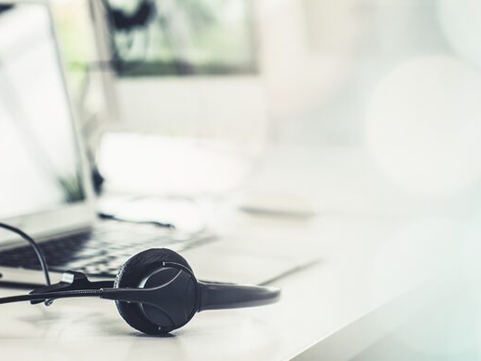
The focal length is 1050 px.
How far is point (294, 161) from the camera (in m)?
1.331
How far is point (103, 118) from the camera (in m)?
1.371
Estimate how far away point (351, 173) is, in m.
1.290
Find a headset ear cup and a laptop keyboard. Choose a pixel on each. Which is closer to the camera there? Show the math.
Headset ear cup: at (135, 279), depth ≈ 74.8 cm
Laptop keyboard: at (94, 248), depth ≈ 95.3 cm
Depths: 74.8 < 95.3
Answer: headset ear cup
